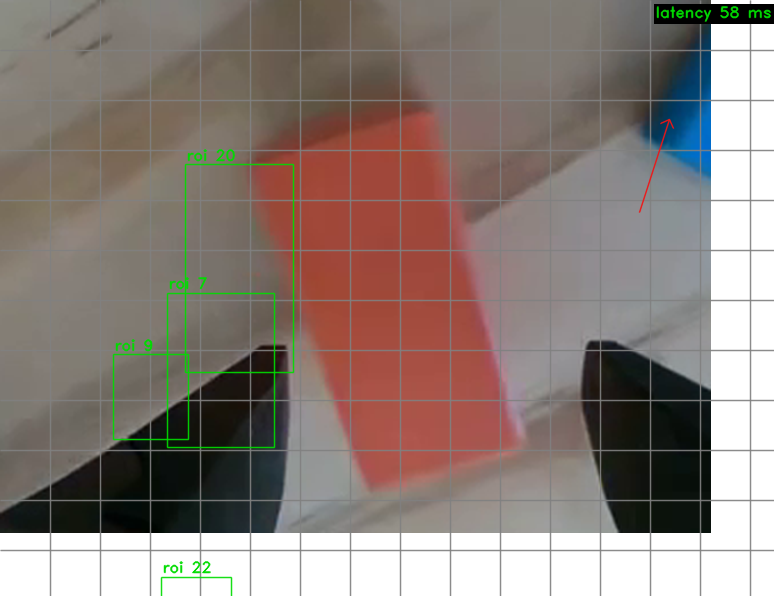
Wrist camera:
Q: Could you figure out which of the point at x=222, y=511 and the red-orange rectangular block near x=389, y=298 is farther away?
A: red-orange rectangular block near x=389, y=298
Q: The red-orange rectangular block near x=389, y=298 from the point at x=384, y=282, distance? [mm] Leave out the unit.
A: 3
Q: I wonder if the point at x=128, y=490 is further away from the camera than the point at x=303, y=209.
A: no
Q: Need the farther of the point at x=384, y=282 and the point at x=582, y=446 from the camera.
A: point at x=582, y=446
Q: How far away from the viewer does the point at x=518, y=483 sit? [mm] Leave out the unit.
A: 163
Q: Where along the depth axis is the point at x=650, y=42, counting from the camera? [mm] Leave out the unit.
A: 134
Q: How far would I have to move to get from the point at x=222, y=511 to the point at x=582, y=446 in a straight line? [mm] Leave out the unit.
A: 107
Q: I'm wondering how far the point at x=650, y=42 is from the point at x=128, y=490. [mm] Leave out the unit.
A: 118
